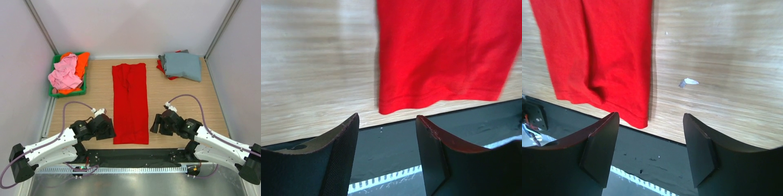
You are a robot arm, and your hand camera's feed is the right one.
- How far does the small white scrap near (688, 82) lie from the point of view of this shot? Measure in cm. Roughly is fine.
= 19
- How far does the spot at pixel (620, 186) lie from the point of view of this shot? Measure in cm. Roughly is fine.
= 35
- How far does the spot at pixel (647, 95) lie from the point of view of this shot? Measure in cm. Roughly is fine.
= 21
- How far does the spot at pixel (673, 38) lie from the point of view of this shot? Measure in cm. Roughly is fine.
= 18
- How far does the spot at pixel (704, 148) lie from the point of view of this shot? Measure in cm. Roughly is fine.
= 9
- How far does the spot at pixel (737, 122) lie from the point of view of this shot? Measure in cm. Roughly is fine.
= 18
